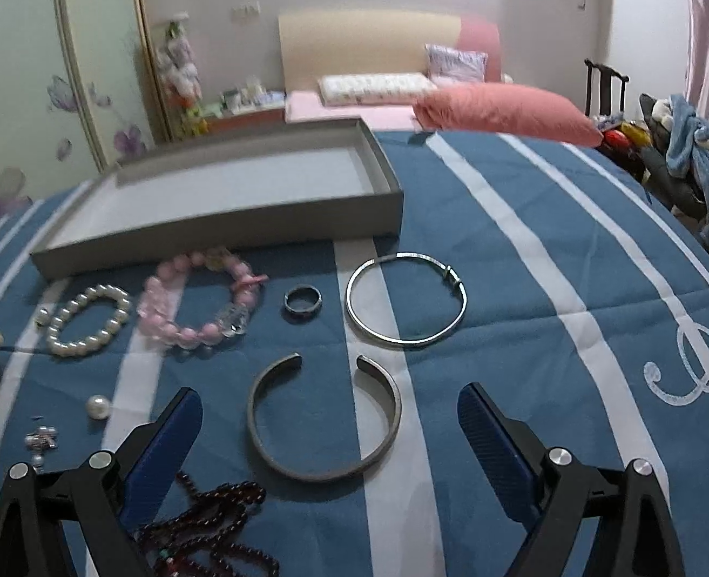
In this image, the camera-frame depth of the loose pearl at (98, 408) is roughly 5 inches.
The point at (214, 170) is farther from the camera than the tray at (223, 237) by 5 inches.
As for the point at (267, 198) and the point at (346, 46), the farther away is the point at (346, 46).
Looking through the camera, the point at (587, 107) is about 66 inches away.
